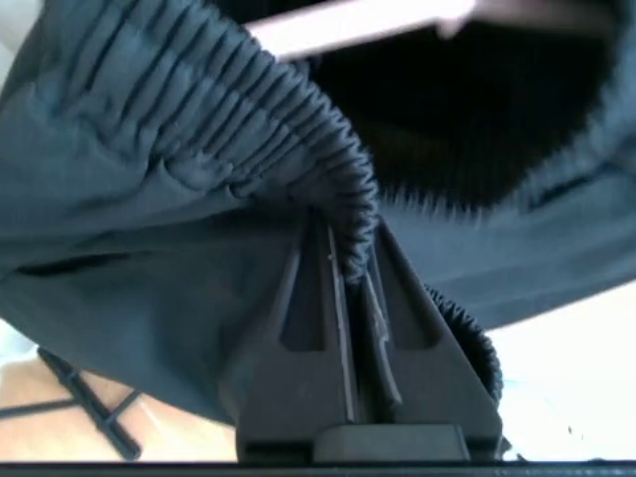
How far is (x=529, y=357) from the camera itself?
1.179 meters

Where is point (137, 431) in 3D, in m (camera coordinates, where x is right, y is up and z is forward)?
(-0.485, -0.517, 1.131)

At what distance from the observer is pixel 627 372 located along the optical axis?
1.159 meters

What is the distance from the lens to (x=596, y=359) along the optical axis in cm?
117.2

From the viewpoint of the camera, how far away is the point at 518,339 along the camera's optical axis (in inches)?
46.92

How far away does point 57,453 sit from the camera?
111.6 cm

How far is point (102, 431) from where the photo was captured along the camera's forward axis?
43.86 inches

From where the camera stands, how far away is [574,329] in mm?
1201

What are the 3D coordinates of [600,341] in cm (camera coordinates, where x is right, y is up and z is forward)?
(78.1, -28.4, 118.9)

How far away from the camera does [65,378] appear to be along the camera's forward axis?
1159 mm

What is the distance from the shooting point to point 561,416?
95.0cm

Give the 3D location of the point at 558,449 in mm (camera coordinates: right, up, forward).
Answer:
(507, -447, 905)
